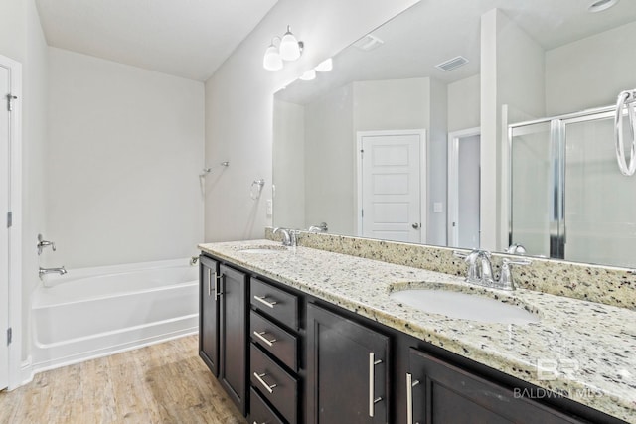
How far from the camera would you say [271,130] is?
2.48 meters

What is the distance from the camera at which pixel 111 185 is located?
132 inches

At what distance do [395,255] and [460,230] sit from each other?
32 cm

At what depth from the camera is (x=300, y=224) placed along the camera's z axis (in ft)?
7.25

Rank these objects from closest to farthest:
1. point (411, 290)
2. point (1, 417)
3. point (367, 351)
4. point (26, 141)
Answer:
point (367, 351), point (411, 290), point (1, 417), point (26, 141)

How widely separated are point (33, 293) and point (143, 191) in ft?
4.74

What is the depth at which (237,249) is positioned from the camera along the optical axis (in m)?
1.93

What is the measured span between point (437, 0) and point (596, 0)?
0.58 meters

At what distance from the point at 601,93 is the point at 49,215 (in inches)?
158

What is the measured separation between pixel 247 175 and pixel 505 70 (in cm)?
217

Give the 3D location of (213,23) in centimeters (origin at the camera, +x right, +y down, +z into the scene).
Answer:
(-85, -154, 259)

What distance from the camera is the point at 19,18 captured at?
6.53ft

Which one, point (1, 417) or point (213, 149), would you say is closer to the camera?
point (1, 417)

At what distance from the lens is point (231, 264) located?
5.44ft

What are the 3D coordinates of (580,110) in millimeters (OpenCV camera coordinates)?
(764, -295, 928)

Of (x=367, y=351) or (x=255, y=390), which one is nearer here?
(x=367, y=351)

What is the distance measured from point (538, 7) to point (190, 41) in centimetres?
278

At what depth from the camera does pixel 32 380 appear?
2.09 metres

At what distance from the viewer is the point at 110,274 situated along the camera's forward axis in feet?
10.4

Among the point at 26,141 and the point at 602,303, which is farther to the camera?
the point at 26,141

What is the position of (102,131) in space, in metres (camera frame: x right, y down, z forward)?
(-2.23, -0.83, 3.30)

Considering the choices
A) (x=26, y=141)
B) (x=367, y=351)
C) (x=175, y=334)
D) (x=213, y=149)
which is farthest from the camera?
(x=213, y=149)

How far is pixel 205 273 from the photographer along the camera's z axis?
2.00 meters
